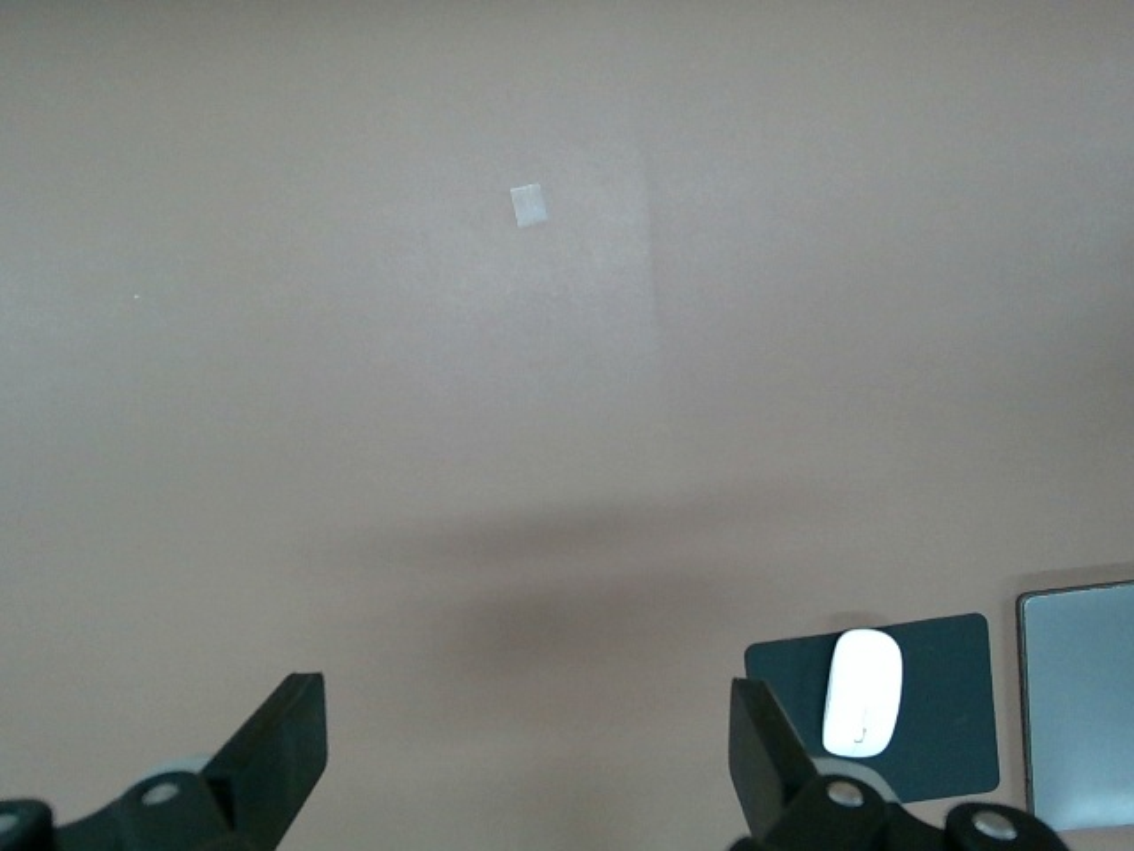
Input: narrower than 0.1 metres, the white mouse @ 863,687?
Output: Yes
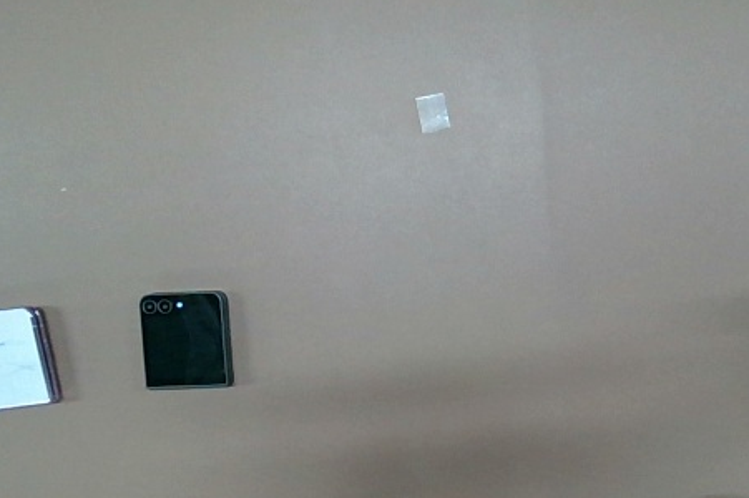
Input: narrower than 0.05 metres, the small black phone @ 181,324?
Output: No
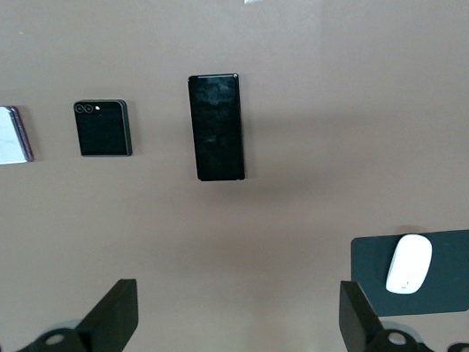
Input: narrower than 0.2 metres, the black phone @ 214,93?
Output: Yes
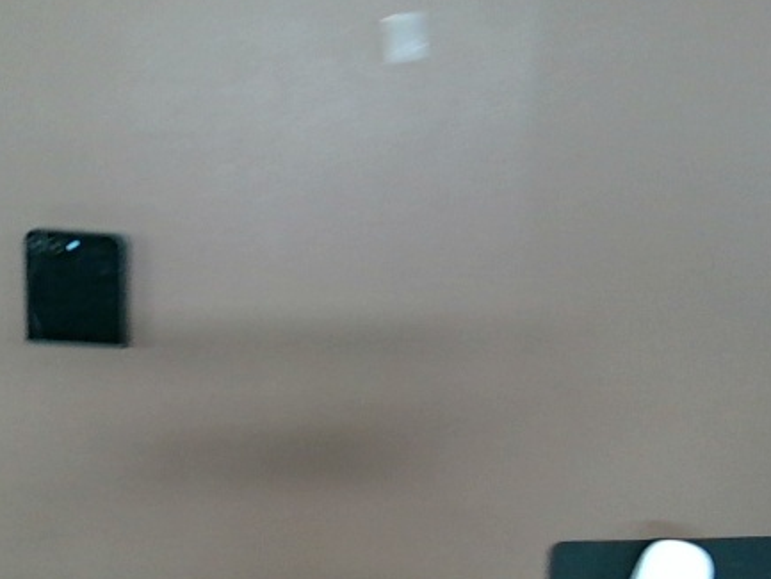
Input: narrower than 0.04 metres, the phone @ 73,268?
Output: No
